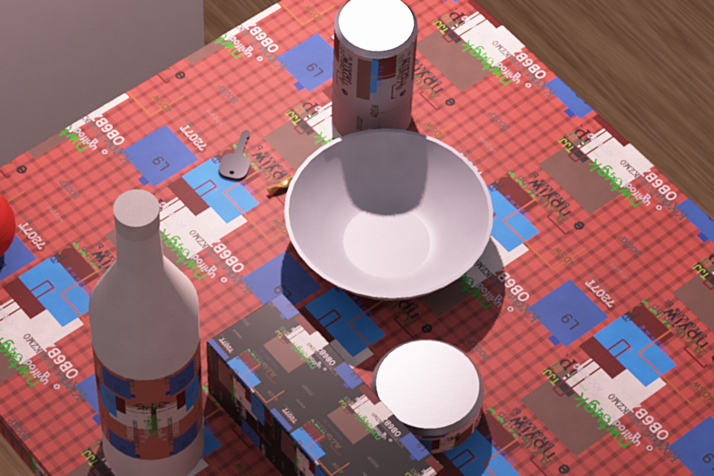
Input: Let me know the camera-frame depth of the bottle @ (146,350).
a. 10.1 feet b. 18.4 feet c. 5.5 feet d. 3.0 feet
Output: c
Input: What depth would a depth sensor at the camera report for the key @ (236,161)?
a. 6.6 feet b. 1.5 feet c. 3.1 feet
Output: a
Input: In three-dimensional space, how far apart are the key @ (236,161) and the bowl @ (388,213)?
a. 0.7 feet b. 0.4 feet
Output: b
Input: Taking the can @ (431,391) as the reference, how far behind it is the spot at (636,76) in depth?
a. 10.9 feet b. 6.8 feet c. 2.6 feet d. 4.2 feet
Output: d
